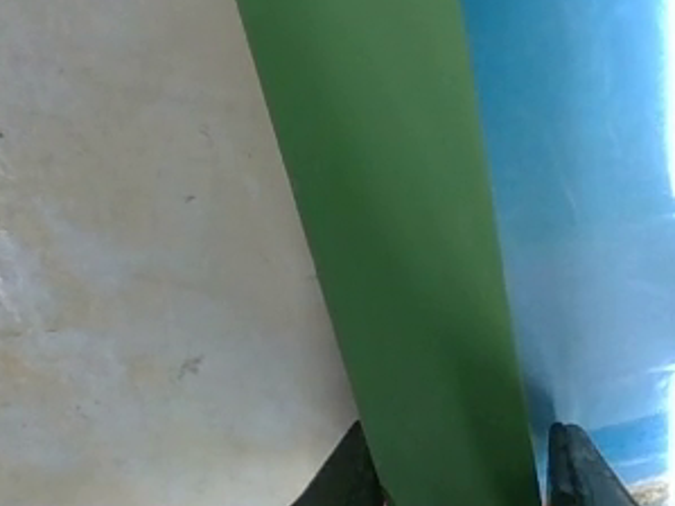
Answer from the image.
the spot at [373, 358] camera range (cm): 12
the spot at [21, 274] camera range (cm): 13
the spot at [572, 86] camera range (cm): 12
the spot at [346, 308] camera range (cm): 12
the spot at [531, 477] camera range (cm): 13
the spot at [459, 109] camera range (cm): 11
